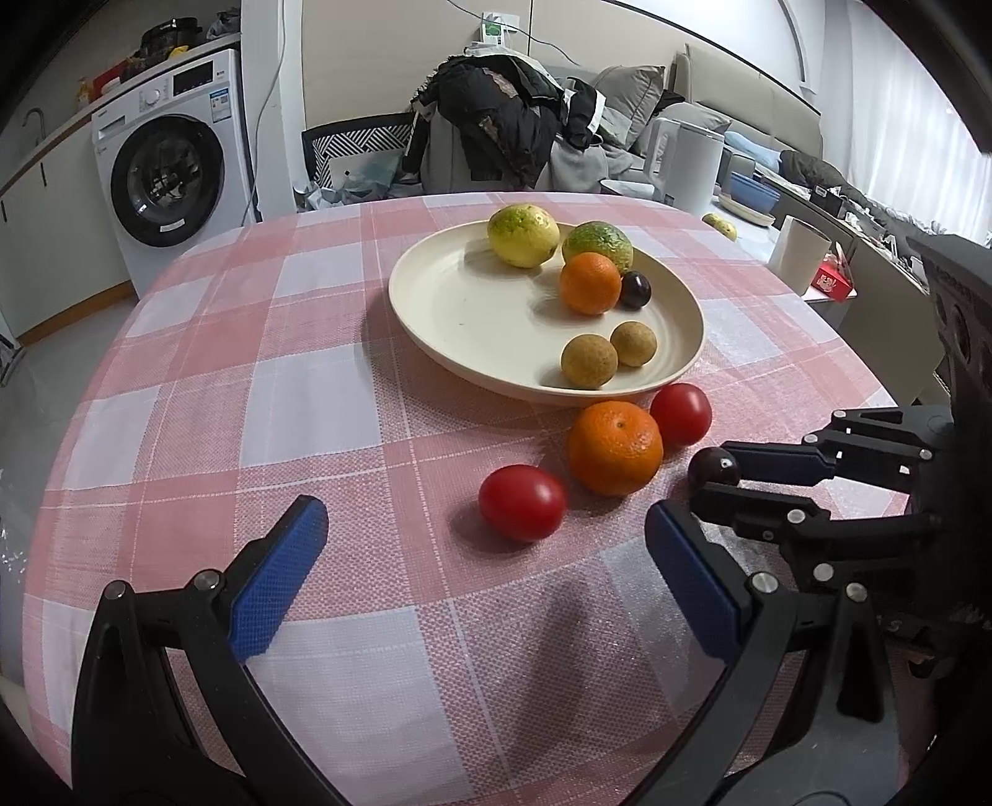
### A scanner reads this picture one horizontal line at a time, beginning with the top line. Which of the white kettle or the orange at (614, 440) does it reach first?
the white kettle

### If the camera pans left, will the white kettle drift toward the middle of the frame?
no

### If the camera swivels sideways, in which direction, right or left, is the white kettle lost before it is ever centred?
left

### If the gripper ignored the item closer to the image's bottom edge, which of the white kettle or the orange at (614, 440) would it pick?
the white kettle

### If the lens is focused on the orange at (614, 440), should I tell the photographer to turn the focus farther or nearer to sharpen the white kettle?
farther

